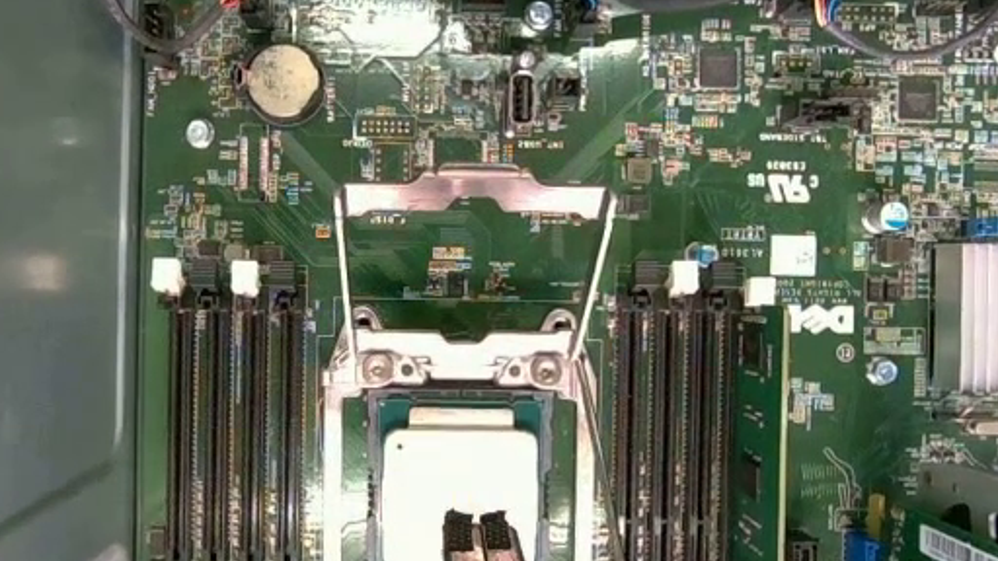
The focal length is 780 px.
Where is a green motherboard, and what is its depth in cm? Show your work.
Pixel: (628, 248)
Edge pixels: (141, 331), (966, 371)
Size in pixels = sqrt((966 - 141)^2 + (371 - 331)^2) = 826 px
True size: about 23.1 cm
Depth = focal length * true size / size in pixels = 780 * 23.1 / 826 = 21.8 cm
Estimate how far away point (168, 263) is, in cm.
20.1
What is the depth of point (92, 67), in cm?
19.4
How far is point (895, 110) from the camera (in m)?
0.22
